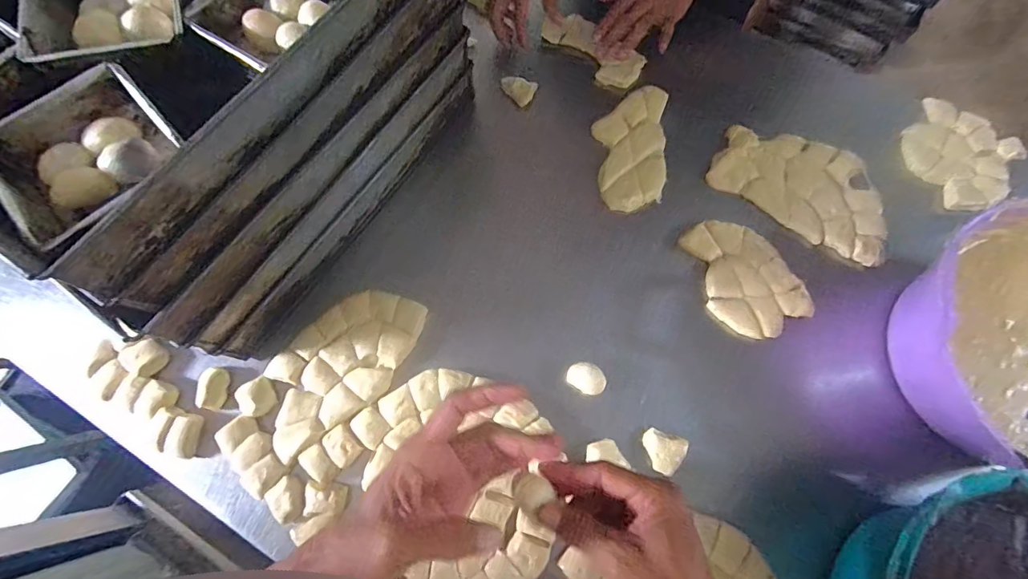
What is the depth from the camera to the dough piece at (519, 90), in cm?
62.6
